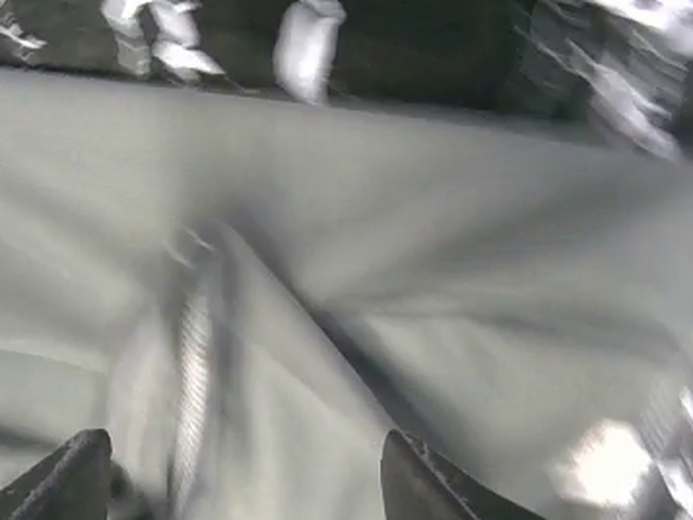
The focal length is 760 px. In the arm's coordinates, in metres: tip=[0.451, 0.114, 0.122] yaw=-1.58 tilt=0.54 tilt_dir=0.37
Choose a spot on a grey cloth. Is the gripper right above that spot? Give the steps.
Grey cloth: pixel (208, 365)
Spot straight below the gripper: (317, 295)
Error right in the image ≈ -0.033 m
Error up in the image ≈ -0.022 m
Image right, in the arm's axes = (cos(yaw), sin(yaw)) = (cos(-1.58), sin(-1.58)) = (-0.009, -1.000)
Image up, in the arm's axes = (-sin(yaw), cos(yaw)) = (1.000, -0.009)
Move = error right × image right + error up × image up = -0.033 × (-0.009, -1.000) + (-0.022) × (1.000, -0.009) = (-0.022, 0.033) m
Target = tip + move = (0.451, 0.114) + (-0.022, 0.033) = (0.429, 0.147) m
Distance to move = √((-0.022)² + 0.033²) = 0.040 m
Lined up (within 0.02 m)? 0.040 ≥ 0.02, so no
